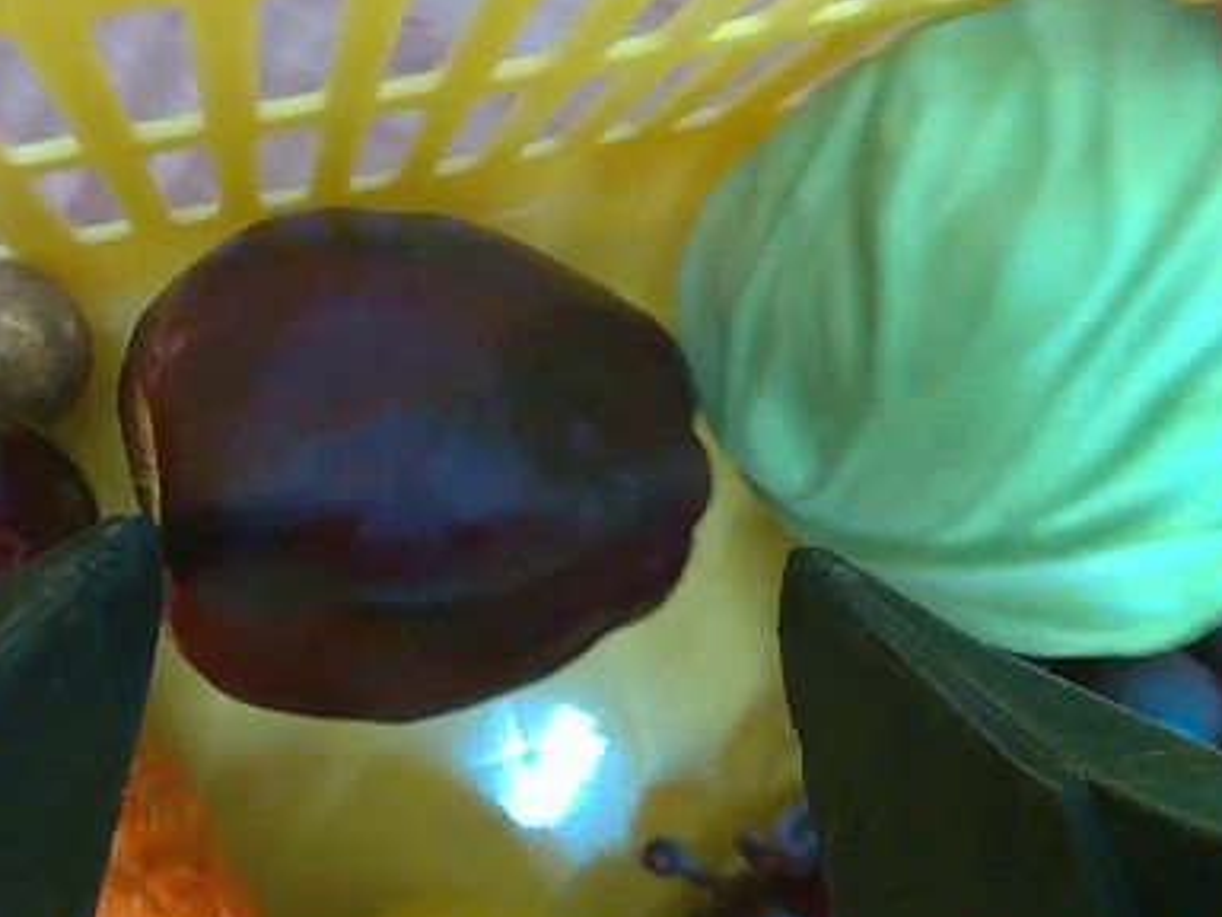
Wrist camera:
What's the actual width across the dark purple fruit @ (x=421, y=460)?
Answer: Probably around 6.8 cm.
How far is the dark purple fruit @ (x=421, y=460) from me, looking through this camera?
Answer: About 13.9 cm.
